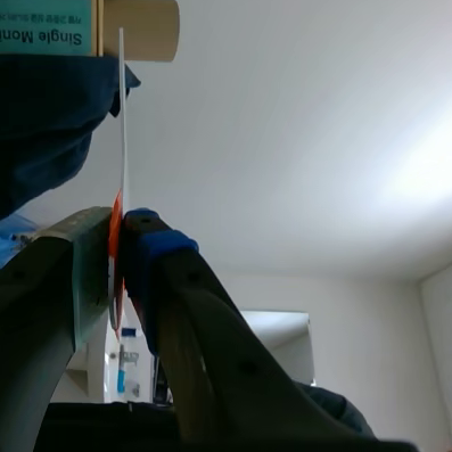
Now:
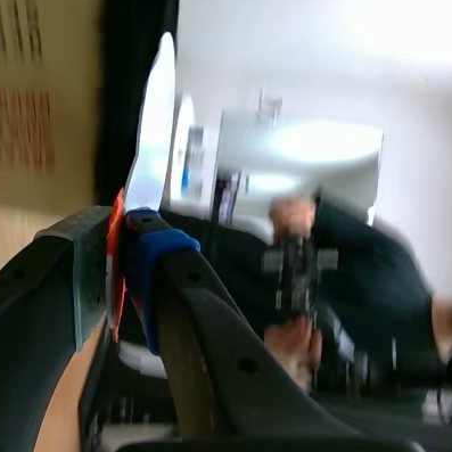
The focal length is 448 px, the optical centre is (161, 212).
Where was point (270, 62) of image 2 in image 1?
hidden
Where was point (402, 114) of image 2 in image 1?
[322, 290]
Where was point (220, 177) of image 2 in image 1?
[160, 368]
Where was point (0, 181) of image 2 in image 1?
out of view
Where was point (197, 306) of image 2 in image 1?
on the gripper
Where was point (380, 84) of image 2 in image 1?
[297, 266]
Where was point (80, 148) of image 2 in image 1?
out of view
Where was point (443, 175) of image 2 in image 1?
[373, 346]
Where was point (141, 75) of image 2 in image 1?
moved
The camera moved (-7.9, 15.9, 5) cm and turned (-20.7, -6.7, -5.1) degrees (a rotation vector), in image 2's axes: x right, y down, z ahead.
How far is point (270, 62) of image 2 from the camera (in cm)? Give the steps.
In image 1: hidden, so can't triangulate
Estimated depth ≈ 224.1 cm
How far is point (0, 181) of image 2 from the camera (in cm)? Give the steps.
In image 1: out of view, so can't triangulate
Estimated depth ≈ 14.8 cm
